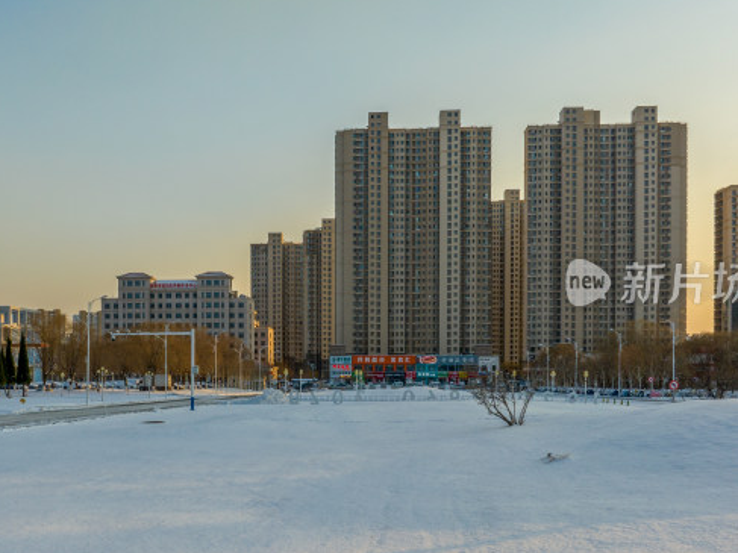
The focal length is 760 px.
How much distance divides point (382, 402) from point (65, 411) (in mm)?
22494

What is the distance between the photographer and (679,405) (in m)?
27.2

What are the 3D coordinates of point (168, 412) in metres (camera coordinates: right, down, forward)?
(-12.22, 8.30, 45.24)

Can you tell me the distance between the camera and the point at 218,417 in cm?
3792

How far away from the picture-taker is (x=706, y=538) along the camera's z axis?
37.7 ft

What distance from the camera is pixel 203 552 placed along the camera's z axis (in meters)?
10.5

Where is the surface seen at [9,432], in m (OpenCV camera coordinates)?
(-14.61, 6.35, 29.60)

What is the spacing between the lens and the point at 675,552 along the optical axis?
10670mm

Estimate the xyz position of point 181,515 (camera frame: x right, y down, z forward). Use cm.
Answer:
(-329, 418, 1297)

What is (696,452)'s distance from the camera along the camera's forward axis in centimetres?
1911

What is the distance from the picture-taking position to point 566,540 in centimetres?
1143

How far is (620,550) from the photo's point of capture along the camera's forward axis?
35.4ft

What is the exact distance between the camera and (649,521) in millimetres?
12700
